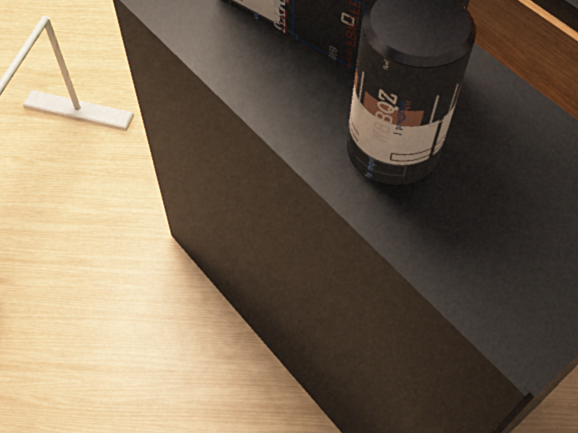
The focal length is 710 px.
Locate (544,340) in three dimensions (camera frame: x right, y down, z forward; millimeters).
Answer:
(157, 76, 433)

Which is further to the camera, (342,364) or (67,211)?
(67,211)

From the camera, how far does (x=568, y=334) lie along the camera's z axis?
17.15 inches

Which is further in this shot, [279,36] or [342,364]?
[342,364]

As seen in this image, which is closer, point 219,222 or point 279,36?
point 279,36

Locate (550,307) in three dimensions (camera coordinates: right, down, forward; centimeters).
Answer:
(16.5, 5.7, 44.5)

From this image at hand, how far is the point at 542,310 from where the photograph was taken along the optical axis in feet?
1.457

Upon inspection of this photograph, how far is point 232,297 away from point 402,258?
0.421 metres

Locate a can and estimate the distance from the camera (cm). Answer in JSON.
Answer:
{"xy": [407, 82], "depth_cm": 40.6}

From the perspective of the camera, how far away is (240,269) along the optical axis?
0.756m

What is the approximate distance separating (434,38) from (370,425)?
422mm

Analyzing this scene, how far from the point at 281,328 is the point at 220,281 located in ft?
0.434

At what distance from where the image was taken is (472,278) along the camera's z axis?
0.456 metres

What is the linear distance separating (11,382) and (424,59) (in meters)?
0.648

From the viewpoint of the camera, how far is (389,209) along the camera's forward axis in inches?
19.06

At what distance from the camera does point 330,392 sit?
741mm

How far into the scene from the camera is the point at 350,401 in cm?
70.1

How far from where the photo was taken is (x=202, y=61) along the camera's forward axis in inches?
21.95
